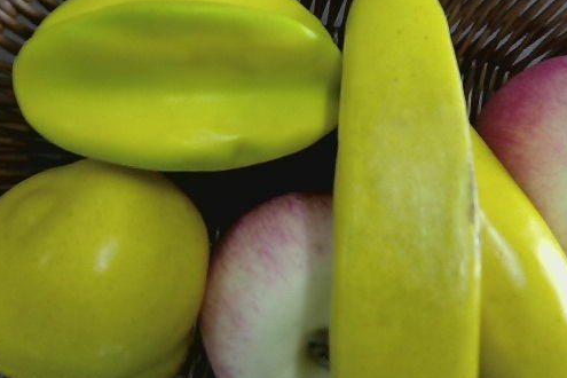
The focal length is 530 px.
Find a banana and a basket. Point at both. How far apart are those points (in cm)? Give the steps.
Banana: pixel (406, 308), depth ~ 12.7 cm
Basket: pixel (520, 10), depth ~ 21.2 cm
Gap in the image plane ~ 11.0 cm
Depth gap = 21.2 - 12.7 = 8.5 cm
Straight-line distance = sqrt(gap in the image plane**2 + depth gap**2) = sqrt(11.0**2 + 8.5**2) = 13.9 cm
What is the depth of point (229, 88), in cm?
15.8
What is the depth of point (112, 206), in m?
0.153
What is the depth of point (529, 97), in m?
0.186
